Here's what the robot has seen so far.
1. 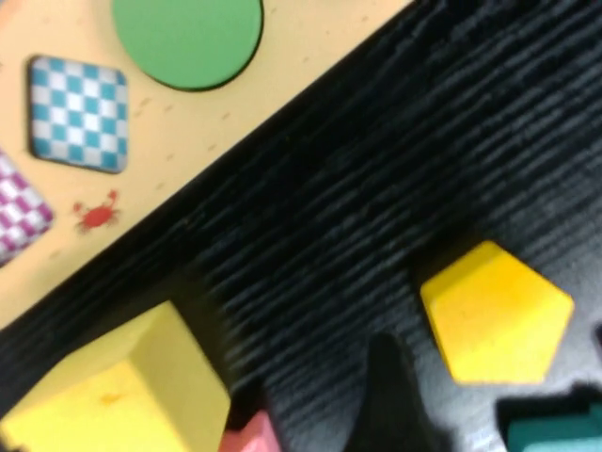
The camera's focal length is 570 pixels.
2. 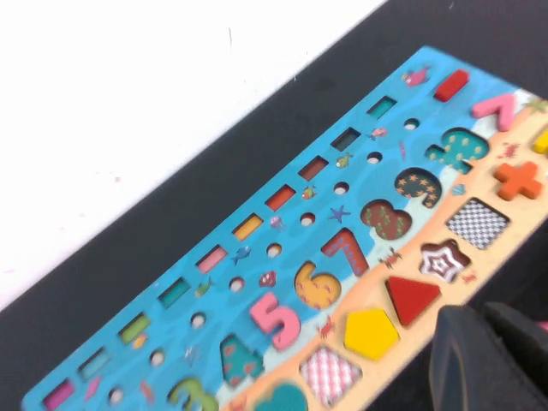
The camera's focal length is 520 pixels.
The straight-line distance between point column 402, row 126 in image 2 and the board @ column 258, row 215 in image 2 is 15 centimeters.
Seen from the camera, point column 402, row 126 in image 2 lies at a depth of 45 centimeters.
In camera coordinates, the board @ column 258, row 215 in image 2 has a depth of 42 centimeters.
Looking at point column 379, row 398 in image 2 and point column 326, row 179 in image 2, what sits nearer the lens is point column 379, row 398 in image 2.
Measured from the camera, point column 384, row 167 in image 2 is 42 centimeters away.
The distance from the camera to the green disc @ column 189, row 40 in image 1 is 14 centimeters.
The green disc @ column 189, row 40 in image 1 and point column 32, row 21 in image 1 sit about 4 centimeters from each other.
